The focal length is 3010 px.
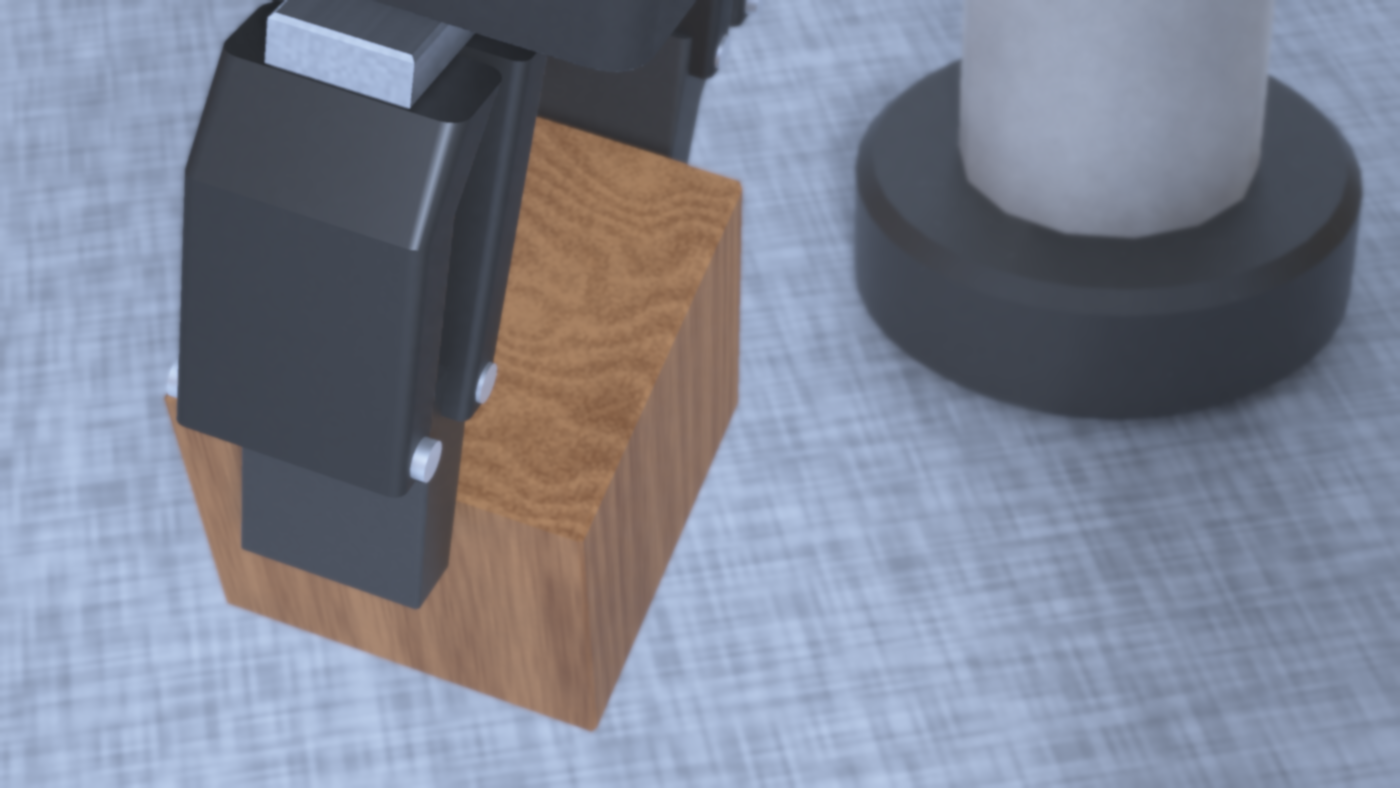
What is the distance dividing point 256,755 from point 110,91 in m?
0.26

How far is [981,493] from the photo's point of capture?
0.64 metres

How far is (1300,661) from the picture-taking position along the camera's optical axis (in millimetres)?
596

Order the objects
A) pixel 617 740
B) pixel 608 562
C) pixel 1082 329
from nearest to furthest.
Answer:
pixel 608 562
pixel 617 740
pixel 1082 329

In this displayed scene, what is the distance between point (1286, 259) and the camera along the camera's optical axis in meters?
0.65

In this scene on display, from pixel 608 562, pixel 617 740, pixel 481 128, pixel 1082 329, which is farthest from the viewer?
pixel 1082 329

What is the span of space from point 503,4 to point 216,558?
116 mm

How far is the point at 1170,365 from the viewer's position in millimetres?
647

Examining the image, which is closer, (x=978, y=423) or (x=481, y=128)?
(x=481, y=128)

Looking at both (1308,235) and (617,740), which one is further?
(1308,235)

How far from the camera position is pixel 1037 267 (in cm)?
64.7

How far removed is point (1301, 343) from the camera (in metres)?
0.66

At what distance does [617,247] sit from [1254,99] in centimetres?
32.8

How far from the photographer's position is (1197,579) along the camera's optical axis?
2.024ft

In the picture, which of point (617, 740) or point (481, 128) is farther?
point (617, 740)

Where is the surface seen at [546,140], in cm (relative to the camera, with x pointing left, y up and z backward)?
(1.9, 3.1, -36.3)

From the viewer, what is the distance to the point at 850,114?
76.4 cm

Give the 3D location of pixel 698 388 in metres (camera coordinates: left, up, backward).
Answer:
(0.000, 0.001, -0.373)

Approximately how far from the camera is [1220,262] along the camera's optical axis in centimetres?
64.6

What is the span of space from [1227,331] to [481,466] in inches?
13.21

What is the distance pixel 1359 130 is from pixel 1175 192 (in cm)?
12.1

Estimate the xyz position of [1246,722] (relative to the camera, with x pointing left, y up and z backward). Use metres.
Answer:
(-0.106, -0.064, -0.583)
